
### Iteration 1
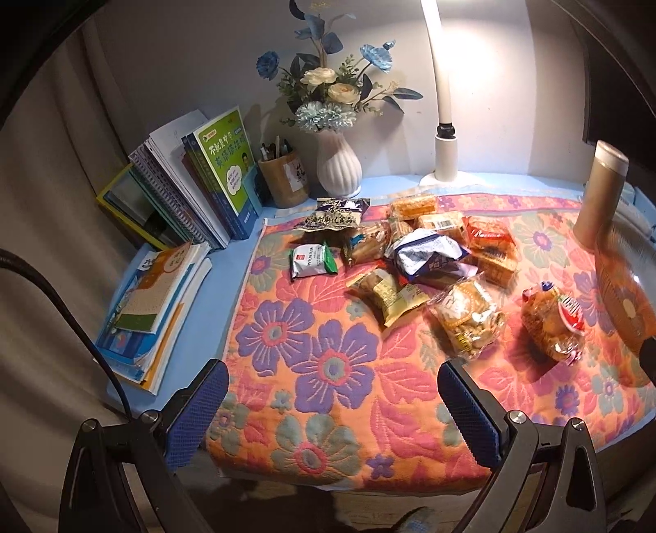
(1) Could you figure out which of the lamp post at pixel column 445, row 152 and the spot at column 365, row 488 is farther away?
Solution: lamp post at pixel column 445, row 152
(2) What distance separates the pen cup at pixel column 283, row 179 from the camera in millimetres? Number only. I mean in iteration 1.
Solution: 499
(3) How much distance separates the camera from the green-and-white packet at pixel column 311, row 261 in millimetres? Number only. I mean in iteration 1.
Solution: 368

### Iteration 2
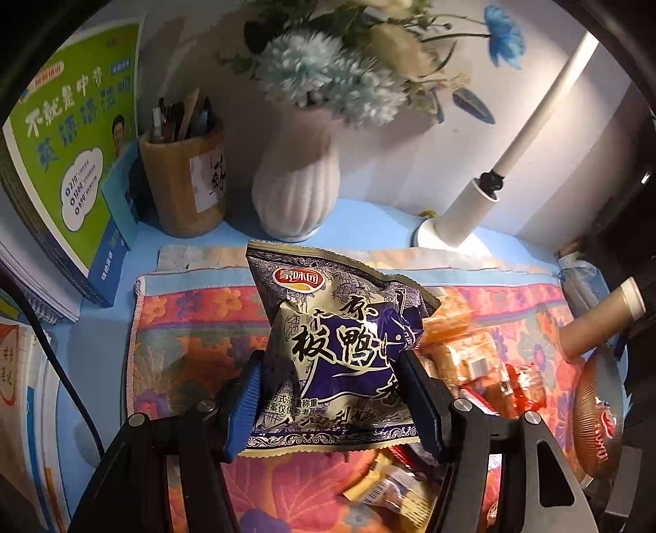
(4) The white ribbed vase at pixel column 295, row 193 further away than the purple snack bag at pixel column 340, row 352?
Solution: yes
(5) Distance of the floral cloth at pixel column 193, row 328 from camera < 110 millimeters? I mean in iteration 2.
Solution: no
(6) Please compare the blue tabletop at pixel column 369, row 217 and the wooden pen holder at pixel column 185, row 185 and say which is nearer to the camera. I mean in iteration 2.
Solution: wooden pen holder
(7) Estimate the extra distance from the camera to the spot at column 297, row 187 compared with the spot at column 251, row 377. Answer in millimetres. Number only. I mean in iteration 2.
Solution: 125
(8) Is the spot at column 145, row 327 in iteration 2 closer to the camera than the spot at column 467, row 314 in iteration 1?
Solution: yes
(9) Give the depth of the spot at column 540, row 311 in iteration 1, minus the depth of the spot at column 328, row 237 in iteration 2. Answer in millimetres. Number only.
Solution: -117
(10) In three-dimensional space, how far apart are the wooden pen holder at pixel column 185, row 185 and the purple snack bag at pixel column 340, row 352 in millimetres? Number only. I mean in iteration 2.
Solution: 218
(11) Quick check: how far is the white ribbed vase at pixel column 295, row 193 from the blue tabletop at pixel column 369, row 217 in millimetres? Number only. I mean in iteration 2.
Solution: 155
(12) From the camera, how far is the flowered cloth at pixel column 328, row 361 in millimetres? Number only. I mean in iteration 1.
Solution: 282
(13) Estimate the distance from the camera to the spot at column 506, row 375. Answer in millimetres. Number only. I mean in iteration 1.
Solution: 212
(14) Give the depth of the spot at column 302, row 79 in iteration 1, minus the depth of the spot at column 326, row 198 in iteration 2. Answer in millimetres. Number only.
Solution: 84
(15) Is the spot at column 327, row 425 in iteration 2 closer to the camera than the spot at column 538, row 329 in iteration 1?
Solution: yes
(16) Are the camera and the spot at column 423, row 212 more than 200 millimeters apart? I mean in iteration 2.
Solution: yes
